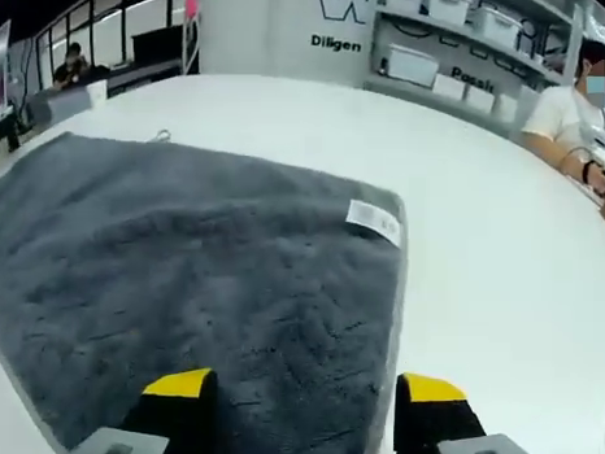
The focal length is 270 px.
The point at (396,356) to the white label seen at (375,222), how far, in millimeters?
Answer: Around 119 millimeters.
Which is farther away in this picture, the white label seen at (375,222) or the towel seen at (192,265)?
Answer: I think the white label.
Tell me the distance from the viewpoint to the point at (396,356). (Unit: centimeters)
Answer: Depth: 14.4 centimeters.
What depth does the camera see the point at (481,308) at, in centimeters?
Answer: Approximately 17.7 centimeters.
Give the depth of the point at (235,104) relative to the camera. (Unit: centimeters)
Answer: Approximately 54.9 centimeters.
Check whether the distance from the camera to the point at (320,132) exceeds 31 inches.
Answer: no
